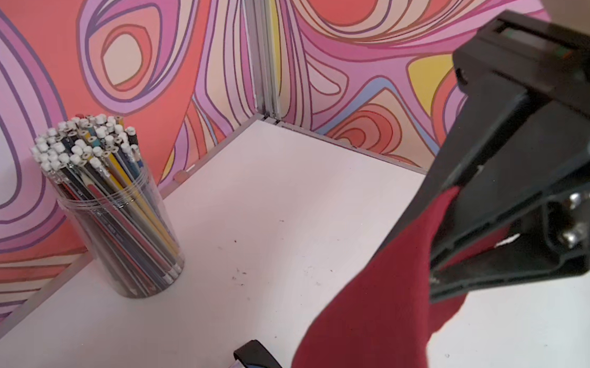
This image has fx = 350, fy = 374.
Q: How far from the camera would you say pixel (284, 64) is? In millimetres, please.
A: Approximately 729 millimetres
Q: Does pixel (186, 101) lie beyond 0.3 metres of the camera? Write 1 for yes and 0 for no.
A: 1
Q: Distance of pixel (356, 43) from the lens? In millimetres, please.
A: Approximately 618 millimetres
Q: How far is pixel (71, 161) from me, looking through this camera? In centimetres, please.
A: Approximately 33.7 centimetres
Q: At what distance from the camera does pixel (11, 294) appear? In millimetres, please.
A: Approximately 470 millimetres
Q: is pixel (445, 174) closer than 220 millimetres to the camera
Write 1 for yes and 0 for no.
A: 1
